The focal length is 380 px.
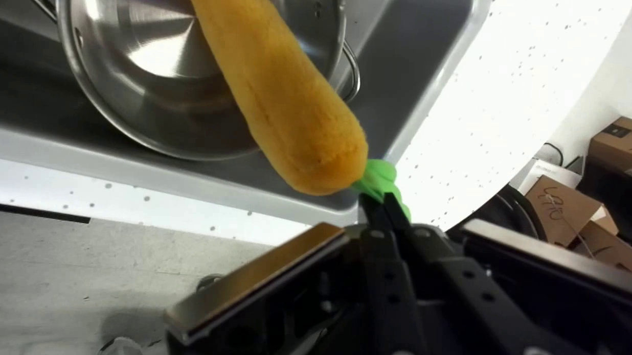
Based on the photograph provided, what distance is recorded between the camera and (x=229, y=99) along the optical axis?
0.686ft

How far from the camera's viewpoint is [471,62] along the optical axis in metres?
0.256

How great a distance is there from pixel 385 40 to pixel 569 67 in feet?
0.568

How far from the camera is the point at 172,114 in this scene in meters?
0.193

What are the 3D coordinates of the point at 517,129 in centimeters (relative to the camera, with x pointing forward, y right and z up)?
(32.3, 17.4, 4.1)

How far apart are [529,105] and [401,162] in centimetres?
13.4

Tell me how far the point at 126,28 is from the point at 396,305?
0.542 feet

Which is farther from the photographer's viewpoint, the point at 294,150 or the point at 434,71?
the point at 434,71

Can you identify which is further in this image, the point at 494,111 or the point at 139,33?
the point at 494,111

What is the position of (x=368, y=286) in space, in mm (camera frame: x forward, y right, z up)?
(91, 13, -27)

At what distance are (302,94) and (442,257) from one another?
0.078 meters

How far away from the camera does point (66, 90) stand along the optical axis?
0.577 ft

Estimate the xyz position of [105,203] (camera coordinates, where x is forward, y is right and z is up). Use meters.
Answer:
(0.183, -0.102, -0.013)

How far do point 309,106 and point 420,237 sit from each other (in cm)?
6.3

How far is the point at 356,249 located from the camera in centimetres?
12.2

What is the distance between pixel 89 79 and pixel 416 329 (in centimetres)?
15.7

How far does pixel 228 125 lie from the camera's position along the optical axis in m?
0.210

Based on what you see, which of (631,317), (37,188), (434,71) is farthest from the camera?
(434,71)

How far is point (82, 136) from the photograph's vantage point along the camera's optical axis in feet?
0.551

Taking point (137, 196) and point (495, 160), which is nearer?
point (137, 196)

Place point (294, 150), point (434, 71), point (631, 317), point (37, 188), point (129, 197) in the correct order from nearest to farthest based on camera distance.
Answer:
point (631, 317)
point (294, 150)
point (37, 188)
point (129, 197)
point (434, 71)

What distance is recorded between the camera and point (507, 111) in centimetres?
30.3

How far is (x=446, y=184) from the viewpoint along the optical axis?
0.312m
